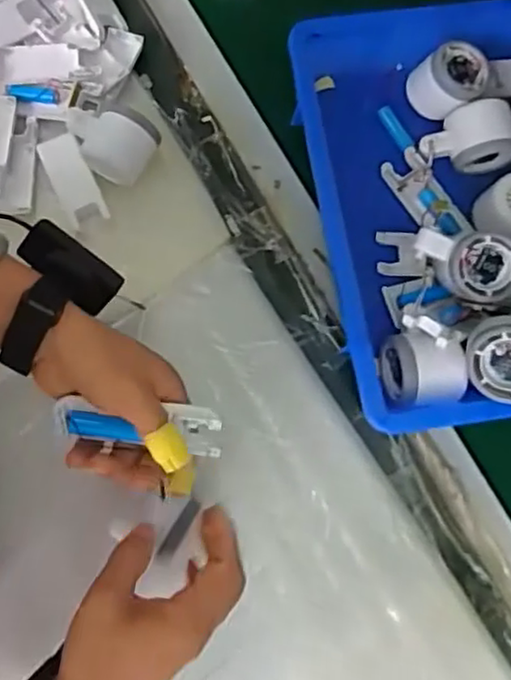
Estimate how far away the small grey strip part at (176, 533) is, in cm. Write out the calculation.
Endpoints: (198, 500), (160, 560)
Physical span: about 5.4 cm
Span in the image = sqrt((198 - 160)^2 + (560 - 500)^2) = 71 px
Focal length: about 640 px
Depth = focal length * physical span / span in the image = 640 * 5.4 / 71 = 48.7 cm
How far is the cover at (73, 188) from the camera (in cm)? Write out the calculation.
Endpoints: (42, 141), (82, 229)
Physical span: about 9.0 cm
Span in the image = sqrt((82 - 42)^2 + (229 - 141)^2) = 97 px
Depth = focal length * physical span / span in the image = 640 * 9.0 / 97 = 59.4 cm
